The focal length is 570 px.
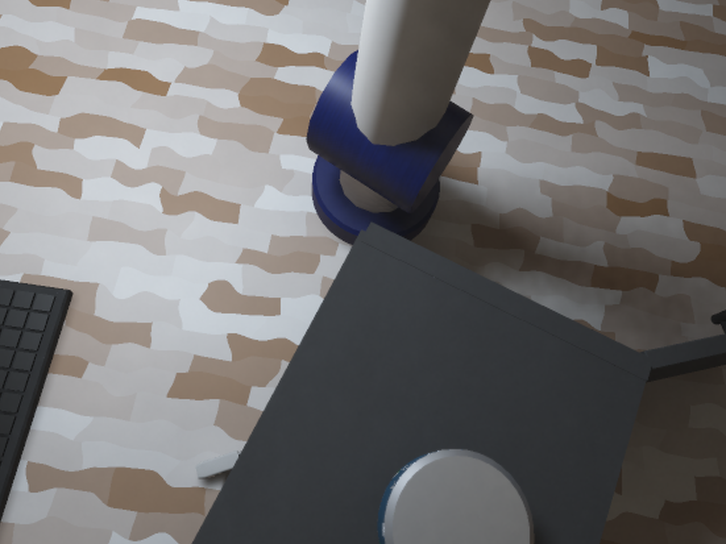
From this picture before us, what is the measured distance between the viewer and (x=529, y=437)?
365 mm

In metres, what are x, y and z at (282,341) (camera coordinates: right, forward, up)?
(-0.081, 0.571, -0.071)

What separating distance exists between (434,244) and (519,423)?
29.2 cm

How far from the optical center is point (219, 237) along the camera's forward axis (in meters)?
0.603

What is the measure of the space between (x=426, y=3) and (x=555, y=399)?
264 millimetres

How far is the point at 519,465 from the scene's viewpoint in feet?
1.175

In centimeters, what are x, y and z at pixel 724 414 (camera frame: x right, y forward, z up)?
(38.0, 59.6, -15.0)

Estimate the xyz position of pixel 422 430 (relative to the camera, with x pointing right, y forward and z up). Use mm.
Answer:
(38, 359, -101)

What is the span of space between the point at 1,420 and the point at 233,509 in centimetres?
29.8

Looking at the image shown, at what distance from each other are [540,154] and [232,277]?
0.391m

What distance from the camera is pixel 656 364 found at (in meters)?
0.393

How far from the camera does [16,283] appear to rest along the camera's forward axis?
0.548 m

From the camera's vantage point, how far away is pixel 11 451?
49.6cm

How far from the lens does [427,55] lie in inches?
15.06

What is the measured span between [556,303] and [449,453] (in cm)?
34.4

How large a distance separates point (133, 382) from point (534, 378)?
37.3 cm

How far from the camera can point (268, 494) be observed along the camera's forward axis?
1.103 feet

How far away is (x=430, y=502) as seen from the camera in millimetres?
312
